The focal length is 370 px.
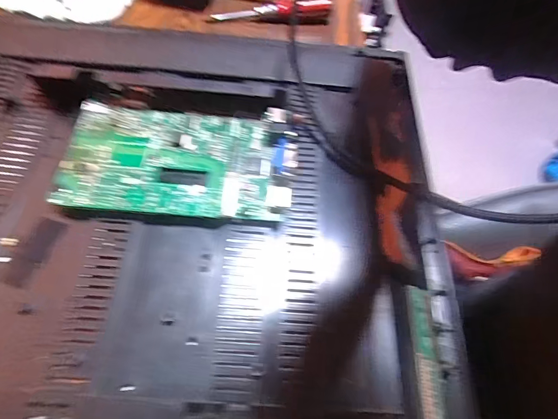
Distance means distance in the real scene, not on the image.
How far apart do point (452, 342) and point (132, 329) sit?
0.652 ft

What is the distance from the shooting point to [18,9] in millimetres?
383

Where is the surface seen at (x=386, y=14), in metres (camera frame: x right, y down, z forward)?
(0.426, -0.770, 1.451)

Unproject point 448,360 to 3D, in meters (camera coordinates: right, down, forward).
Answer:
(0.109, 0.096, 0.235)

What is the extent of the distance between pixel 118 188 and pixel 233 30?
0.826 feet

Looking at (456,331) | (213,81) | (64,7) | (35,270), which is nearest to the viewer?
(35,270)

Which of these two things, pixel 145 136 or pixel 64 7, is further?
pixel 64 7

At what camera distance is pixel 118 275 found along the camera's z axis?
215 mm

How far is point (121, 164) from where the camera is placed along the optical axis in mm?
246

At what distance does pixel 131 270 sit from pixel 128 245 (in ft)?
0.054

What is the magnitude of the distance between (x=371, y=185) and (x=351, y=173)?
16 mm

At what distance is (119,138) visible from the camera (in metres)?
0.256

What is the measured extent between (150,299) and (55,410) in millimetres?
65

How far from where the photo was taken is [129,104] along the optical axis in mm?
270

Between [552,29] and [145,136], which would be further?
[145,136]

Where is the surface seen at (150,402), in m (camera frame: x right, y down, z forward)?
(-0.062, 0.093, 0.178)

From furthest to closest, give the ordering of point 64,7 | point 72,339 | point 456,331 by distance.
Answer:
point 64,7
point 456,331
point 72,339

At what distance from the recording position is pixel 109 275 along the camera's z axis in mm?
214

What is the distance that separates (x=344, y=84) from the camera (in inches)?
11.97

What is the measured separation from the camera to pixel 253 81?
11.80 inches

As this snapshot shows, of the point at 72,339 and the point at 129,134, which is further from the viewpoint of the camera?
the point at 129,134

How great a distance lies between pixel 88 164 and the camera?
0.796 ft

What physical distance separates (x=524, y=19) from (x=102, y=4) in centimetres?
40.0
